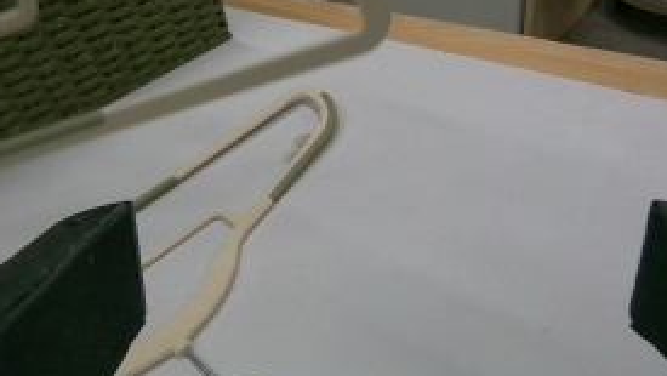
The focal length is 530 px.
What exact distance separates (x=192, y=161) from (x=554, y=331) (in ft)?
0.861

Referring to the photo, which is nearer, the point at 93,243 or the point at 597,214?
the point at 93,243

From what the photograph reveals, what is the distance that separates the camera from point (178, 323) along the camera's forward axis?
0.893ft

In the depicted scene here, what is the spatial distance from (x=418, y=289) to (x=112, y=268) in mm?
209

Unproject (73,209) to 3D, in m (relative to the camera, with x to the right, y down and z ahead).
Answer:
(-0.179, 0.015, 0.364)

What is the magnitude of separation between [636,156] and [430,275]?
157 millimetres

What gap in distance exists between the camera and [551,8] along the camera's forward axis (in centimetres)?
156.9

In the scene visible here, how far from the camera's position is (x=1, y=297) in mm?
62

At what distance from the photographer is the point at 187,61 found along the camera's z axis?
525 mm

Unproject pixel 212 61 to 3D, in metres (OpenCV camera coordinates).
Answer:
(-0.119, -0.124, 0.517)

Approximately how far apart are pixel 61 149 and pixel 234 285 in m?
0.231

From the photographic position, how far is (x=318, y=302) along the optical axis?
27.3 centimetres

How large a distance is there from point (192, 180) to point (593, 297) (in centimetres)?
25.8

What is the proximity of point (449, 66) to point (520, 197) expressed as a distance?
170 millimetres

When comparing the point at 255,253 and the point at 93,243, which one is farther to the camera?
the point at 255,253

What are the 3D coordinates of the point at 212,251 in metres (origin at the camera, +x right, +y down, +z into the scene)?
(-0.072, 0.037, 0.313)

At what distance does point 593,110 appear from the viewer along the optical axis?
0.363 m

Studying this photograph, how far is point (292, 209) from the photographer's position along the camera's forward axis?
331 millimetres

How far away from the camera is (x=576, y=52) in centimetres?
46.3

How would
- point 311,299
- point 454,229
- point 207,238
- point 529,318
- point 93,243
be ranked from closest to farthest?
point 93,243 → point 529,318 → point 311,299 → point 454,229 → point 207,238

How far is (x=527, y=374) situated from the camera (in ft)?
0.738

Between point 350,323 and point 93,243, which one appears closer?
point 93,243

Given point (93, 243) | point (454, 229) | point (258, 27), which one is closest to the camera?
point (93, 243)
